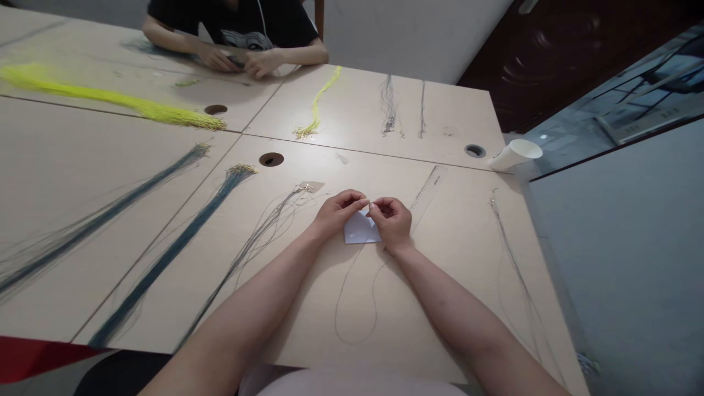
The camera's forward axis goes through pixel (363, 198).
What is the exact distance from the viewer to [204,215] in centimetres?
32.1

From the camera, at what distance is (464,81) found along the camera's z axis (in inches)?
53.19

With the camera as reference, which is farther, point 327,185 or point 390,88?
point 390,88

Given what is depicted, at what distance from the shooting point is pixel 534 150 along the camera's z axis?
1.282 ft

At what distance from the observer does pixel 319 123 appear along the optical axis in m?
0.465

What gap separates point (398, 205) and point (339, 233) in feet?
0.421

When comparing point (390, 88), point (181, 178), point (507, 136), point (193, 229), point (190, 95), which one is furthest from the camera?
point (507, 136)

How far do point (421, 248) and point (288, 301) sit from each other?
0.802ft

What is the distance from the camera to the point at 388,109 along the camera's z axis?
532 mm

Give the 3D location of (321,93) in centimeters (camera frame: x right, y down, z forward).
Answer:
(-12.7, -42.5, 53.1)

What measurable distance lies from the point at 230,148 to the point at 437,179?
1.620 feet

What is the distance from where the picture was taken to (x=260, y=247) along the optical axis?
30.5cm

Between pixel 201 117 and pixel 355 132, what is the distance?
0.379 metres

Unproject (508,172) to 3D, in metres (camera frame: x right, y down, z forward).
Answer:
(0.383, -0.089, 0.458)

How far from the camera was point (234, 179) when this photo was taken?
36.1 cm

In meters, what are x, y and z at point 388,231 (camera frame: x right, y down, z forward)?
(0.040, 0.071, 0.272)

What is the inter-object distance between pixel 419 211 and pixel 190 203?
0.451 metres

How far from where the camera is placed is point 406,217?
28.3cm

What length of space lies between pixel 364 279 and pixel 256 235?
0.710 ft

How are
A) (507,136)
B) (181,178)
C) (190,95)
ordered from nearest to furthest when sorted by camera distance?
(181,178) < (190,95) < (507,136)

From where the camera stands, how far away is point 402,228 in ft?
0.913

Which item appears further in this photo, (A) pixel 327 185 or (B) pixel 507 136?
(B) pixel 507 136

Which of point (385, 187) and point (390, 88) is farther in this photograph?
point (390, 88)
